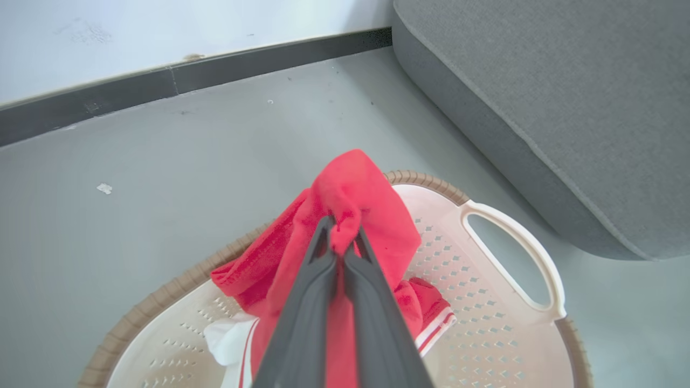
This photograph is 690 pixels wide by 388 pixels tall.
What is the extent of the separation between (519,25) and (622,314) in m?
0.505

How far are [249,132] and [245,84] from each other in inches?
3.95

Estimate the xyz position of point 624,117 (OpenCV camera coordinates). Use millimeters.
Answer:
(309, -80, 276)

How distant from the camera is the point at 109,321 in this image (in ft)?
0.789

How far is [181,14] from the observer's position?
1.008ft

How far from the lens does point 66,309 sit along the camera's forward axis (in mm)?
234

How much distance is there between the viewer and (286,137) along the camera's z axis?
1.356 ft

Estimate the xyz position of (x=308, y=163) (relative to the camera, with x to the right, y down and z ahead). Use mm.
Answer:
(-58, -39, 403)

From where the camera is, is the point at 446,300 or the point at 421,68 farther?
the point at 421,68

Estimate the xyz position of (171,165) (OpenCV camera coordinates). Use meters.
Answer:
(-0.226, -0.030, 0.334)

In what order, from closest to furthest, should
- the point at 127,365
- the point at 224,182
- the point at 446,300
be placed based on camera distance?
the point at 127,365 → the point at 446,300 → the point at 224,182

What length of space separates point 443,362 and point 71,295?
383mm

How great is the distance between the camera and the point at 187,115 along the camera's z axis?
377 mm

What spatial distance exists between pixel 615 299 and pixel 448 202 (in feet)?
1.516

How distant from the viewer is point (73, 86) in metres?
0.291

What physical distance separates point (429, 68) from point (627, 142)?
0.882 ft

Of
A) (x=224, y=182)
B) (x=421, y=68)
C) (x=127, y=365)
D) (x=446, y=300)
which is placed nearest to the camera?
(x=127, y=365)

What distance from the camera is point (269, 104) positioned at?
0.434 metres

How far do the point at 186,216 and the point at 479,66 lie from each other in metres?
0.433

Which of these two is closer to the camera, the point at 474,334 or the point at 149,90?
the point at 474,334

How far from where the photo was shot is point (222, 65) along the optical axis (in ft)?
1.297

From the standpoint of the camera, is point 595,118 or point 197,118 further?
point 197,118

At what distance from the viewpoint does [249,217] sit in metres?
0.334
